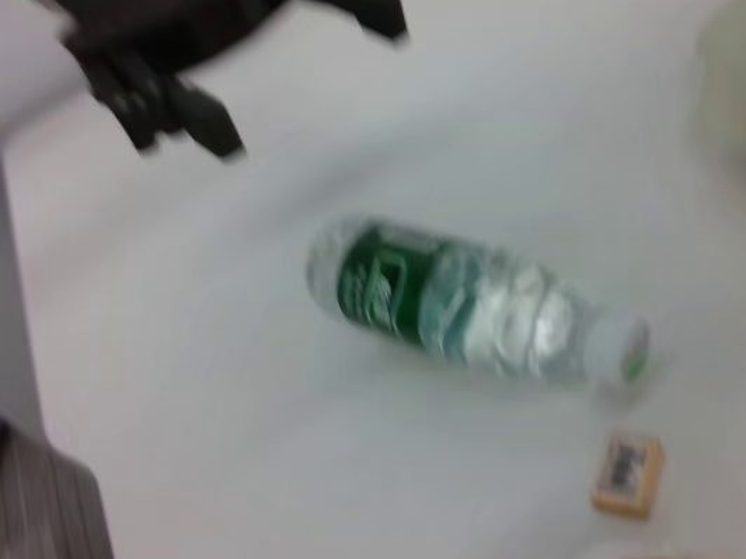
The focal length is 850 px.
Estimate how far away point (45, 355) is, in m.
0.545
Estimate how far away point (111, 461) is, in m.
0.464
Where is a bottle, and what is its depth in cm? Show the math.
Pixel: (463, 306)
Edge pixels: (461, 364), (495, 246)
Size in the image = sqrt((495 - 461)^2 + (364 - 246)^2) = 123 px
Real size ≈ 5.7 cm
Distance = focal length * real size / size in the image = 850 * 5.7 / 123 = 39.4 cm
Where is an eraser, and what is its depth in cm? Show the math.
Pixel: (626, 477)
Edge pixels: (618, 514), (639, 434)
Size in the image = sqrt((639 - 618)^2 + (514 - 434)^2) = 83 px
Real size ≈ 3.4 cm
Distance = focal length * real size / size in the image = 850 * 3.4 / 83 = 34.8 cm
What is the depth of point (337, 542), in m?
0.385
